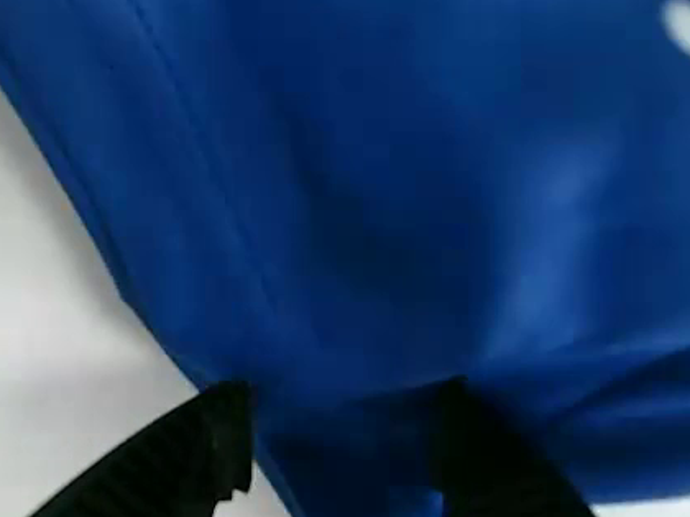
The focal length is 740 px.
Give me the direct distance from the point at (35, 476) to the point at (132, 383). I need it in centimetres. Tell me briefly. Looks like 2.7 centimetres.
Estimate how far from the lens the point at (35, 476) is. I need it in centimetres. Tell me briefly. Roughly 12.8 centimetres from the viewpoint.
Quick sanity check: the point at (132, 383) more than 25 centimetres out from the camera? No.
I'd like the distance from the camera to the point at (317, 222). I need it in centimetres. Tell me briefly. Approximately 11.8 centimetres.
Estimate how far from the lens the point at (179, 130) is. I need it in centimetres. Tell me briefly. The point at (179, 130) sits about 11.5 centimetres away.
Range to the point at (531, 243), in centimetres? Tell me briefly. Estimated at 11.3 centimetres.
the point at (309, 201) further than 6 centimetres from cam Yes.
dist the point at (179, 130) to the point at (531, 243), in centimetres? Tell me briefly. I'd say 5.6 centimetres.
